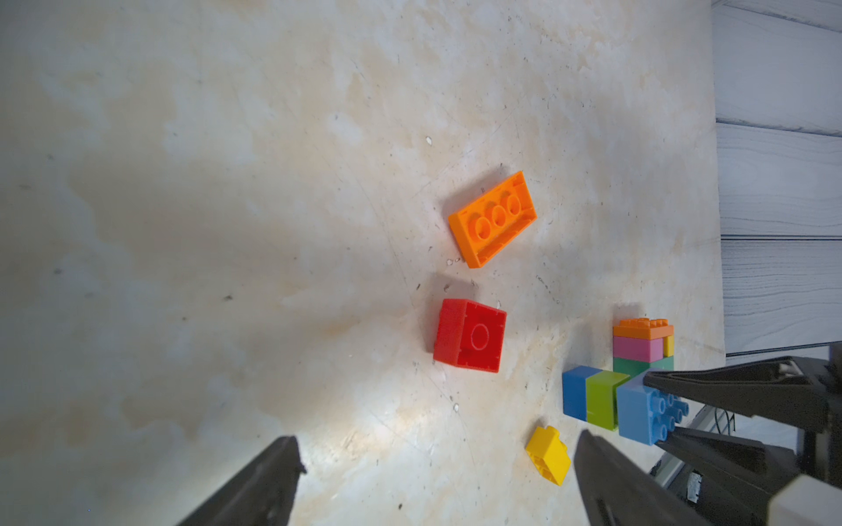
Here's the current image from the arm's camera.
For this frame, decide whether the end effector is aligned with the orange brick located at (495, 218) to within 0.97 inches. No
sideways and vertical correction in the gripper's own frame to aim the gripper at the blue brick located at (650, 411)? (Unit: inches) The in-plane displacement from the gripper axis to the blue brick located at (650, 411) amounts to 5.6 inches right and 2.8 inches down.
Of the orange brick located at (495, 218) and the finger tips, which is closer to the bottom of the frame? The finger tips are nearer the bottom of the frame than the orange brick located at (495, 218).
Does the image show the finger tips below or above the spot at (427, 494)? In the image, the finger tips are above the spot at (427, 494).
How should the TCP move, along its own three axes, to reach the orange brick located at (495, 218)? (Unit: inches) The gripper should go 1.6 inches right, 1.5 inches up and 4.5 inches forward.
